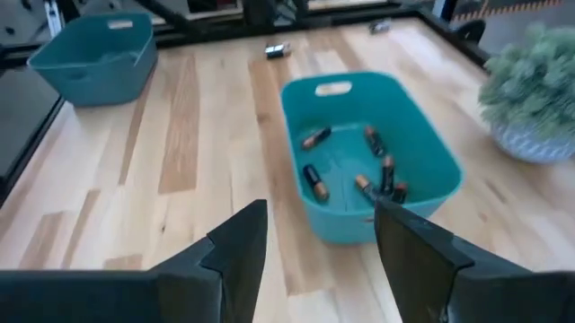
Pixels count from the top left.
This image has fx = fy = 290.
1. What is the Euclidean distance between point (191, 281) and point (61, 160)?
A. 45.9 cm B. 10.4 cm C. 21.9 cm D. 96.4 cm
A
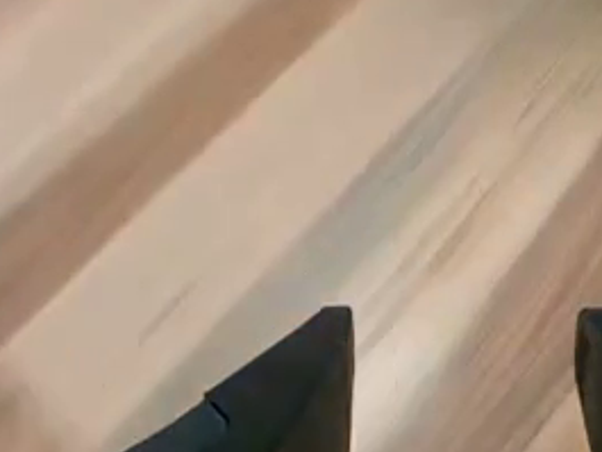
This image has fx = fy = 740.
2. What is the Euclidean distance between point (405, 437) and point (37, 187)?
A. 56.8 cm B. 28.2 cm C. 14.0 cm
C
